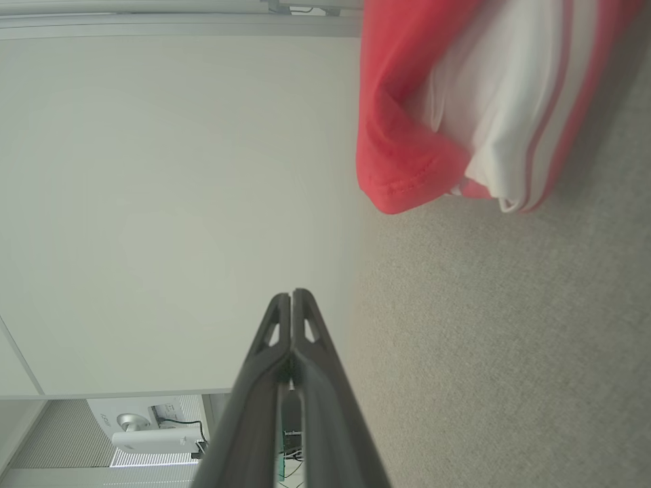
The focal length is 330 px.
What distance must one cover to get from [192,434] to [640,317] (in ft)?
4.517

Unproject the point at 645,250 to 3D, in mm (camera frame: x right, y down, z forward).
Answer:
(113, 2, 126)

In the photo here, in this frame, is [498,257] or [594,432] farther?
[498,257]

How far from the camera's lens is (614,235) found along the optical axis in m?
0.136

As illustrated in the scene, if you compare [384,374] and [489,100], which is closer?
[489,100]

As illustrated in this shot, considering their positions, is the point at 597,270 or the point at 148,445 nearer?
the point at 597,270

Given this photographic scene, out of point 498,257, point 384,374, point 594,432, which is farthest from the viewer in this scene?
point 384,374

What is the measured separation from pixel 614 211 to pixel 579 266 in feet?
0.083

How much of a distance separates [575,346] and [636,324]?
1.04 inches

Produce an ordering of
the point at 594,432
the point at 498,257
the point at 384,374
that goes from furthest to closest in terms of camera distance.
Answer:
the point at 384,374
the point at 498,257
the point at 594,432

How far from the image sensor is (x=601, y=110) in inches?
5.61

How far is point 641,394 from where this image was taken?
0.406ft

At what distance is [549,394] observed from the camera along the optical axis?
15.9 cm

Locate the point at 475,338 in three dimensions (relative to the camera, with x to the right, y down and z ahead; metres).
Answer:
(0.090, 0.057, 0.206)

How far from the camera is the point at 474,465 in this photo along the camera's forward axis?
0.662ft

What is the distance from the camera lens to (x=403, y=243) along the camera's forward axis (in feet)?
0.942

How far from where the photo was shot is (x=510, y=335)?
18.2cm

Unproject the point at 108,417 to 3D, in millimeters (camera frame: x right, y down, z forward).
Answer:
(-789, 634, 1086)

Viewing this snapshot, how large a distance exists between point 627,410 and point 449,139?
128 millimetres

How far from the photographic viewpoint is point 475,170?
0.148 m

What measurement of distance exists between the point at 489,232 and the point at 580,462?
0.115 meters

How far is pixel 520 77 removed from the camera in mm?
127

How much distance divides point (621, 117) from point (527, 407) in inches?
5.26
